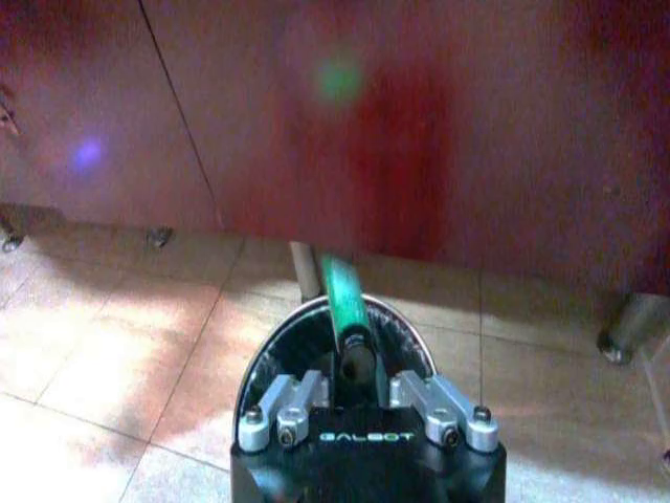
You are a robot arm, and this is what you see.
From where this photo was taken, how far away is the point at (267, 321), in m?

Its depth is about 0.804m.

